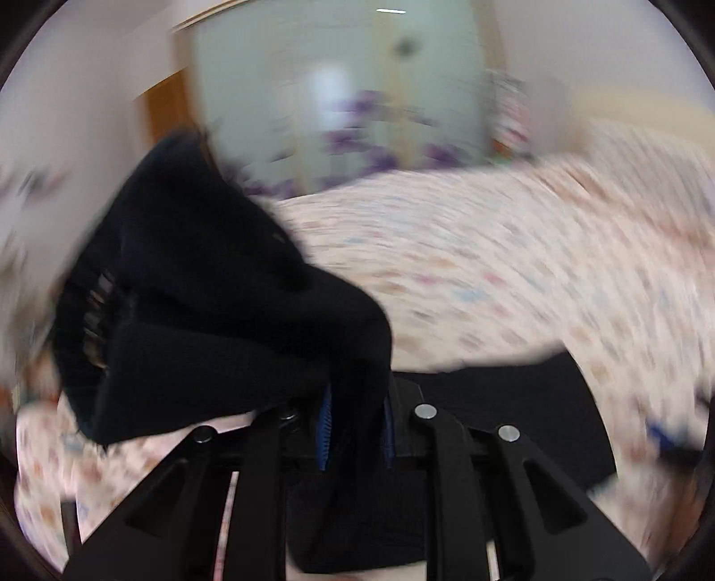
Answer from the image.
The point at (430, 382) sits 30.9 centimeters from the camera.
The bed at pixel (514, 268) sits 46.9 centimeters from the camera.
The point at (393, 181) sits 112.6 centimeters from the camera.
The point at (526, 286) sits 42.0 centimeters from the camera.
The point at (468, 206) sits 79.1 centimeters from the camera.
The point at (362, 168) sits 203.3 centimeters from the camera.
